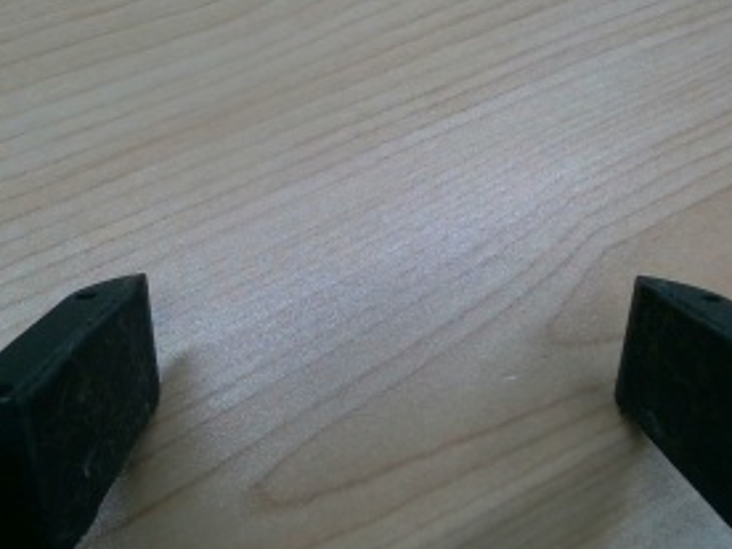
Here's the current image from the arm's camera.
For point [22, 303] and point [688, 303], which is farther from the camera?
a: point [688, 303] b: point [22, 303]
b: point [22, 303]
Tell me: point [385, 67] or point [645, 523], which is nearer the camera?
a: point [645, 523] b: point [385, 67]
a: point [645, 523]
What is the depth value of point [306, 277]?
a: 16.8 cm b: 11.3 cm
b: 11.3 cm
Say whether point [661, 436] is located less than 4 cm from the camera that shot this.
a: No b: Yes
a: No
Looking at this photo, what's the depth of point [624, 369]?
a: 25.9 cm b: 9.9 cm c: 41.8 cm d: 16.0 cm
b: 9.9 cm
